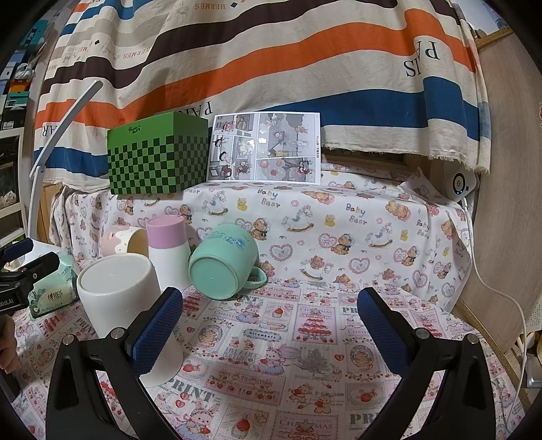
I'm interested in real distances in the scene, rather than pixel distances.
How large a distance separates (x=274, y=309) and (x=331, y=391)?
0.142m

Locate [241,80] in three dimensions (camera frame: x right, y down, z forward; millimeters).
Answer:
(-64, -319, 363)

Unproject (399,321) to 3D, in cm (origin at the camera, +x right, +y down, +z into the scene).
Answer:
(5.4, 3.9, 6.9)

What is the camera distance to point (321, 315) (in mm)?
258

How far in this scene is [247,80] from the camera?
14.23 inches

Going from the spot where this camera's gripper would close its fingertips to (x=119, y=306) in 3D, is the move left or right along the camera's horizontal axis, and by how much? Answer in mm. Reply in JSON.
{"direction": "left", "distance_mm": 108}

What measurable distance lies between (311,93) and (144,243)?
1.456 ft

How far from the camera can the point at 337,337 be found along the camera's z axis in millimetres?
216

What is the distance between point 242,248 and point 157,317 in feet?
0.704

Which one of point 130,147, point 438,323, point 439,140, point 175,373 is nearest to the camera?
point 175,373

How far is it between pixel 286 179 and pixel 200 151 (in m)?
0.176

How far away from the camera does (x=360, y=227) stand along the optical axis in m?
0.295

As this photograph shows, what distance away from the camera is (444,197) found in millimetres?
314

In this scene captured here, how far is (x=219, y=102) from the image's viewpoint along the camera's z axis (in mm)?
398

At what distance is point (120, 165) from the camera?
30.1 centimetres

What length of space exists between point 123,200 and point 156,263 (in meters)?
0.180

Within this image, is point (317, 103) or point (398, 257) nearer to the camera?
point (398, 257)

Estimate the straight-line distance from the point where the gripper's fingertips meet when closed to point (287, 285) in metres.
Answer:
0.212

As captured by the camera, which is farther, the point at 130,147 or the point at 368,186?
the point at 368,186

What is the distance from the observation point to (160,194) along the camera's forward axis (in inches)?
12.94

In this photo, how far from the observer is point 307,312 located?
0.872 ft

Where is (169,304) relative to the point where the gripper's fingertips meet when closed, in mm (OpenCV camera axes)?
(-50, 0, -42)

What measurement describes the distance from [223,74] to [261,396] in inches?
21.77

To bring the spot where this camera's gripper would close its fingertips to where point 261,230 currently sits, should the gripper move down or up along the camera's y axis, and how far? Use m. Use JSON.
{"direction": "up", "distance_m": 0.033}

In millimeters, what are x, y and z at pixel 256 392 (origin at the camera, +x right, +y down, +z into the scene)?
(-13, 151, 147)

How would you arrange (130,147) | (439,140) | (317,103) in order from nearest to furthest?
(439,140) < (130,147) < (317,103)

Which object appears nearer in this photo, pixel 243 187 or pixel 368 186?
pixel 243 187
